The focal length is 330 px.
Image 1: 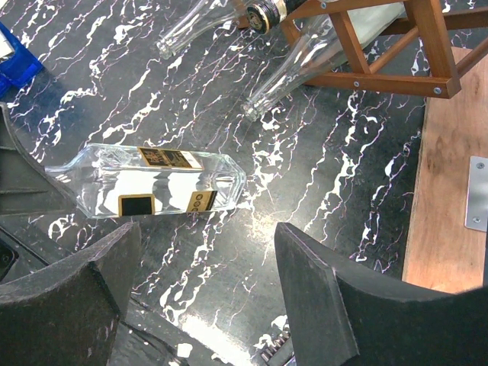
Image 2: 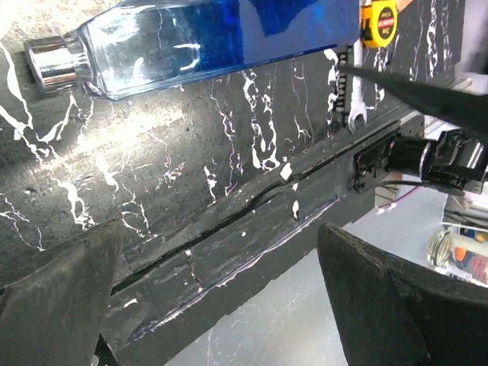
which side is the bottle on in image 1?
Left
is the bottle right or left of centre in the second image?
Left
